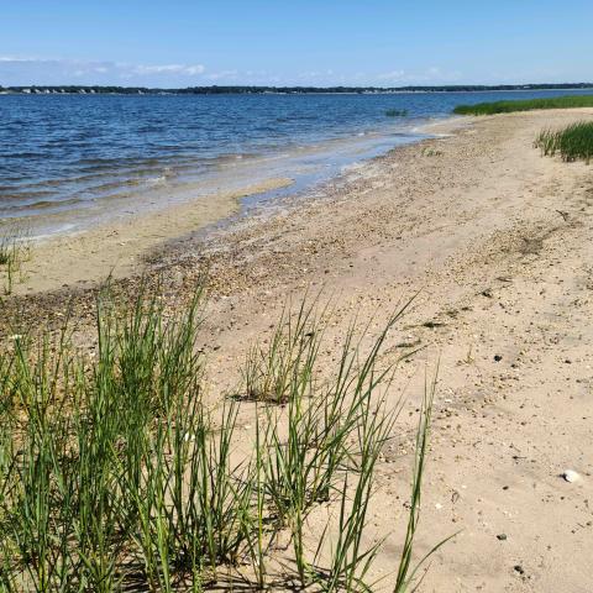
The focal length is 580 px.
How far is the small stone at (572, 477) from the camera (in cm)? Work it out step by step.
Edge pixels: (562, 476), (580, 476)
Actual span ≈ 9.8 cm
Span in pixels = 580 − 562 = 18 px
Distance = focal length × actual span / span in pixels = 580 × 9.8 / 18 = 315.8 cm
